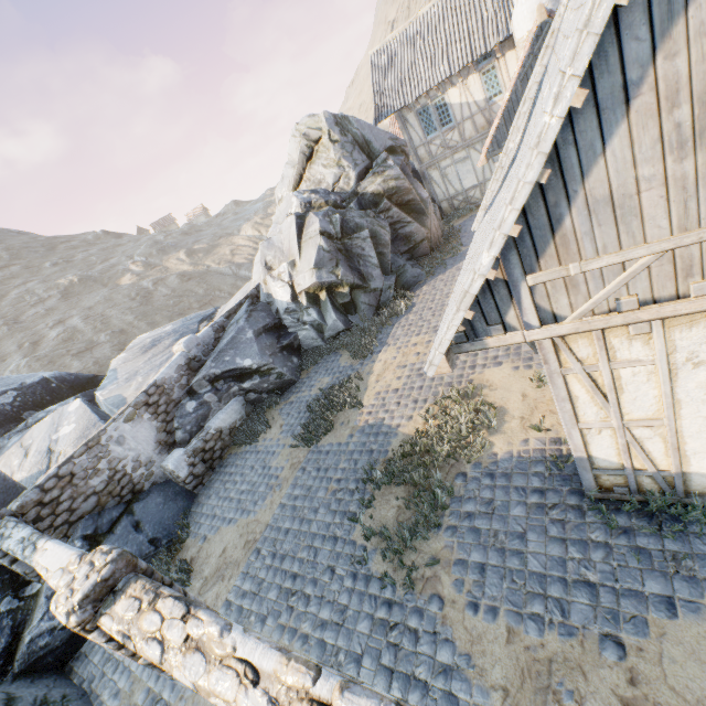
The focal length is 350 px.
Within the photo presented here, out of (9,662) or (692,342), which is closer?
(692,342)

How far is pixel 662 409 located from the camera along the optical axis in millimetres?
3758

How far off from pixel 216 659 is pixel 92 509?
27.3 ft

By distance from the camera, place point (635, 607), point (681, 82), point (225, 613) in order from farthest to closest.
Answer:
1. point (225, 613)
2. point (635, 607)
3. point (681, 82)

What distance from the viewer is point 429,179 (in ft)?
61.2

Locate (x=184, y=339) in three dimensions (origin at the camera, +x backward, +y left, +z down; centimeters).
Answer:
(-1188, 566, -46)

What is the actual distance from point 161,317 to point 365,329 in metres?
36.6

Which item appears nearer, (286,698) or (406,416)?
(286,698)

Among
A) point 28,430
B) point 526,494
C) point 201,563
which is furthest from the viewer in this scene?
point 28,430

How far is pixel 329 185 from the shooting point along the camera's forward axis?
14.9 m

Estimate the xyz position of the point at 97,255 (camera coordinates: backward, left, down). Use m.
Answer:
(-71.31, 51.59, -19.72)

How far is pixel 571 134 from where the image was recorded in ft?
8.14

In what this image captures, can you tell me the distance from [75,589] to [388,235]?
529 inches

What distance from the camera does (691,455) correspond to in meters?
3.97

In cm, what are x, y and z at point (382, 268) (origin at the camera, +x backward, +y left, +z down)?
(-1425, -118, -341)

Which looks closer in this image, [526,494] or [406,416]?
[526,494]

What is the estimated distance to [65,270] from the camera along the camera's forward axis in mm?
65938

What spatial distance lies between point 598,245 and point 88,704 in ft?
34.2

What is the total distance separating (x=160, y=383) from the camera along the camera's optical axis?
35.4 ft

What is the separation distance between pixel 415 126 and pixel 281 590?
19494 millimetres

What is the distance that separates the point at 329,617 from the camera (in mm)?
5492

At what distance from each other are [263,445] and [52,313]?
180 ft

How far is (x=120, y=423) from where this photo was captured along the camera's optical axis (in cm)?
967
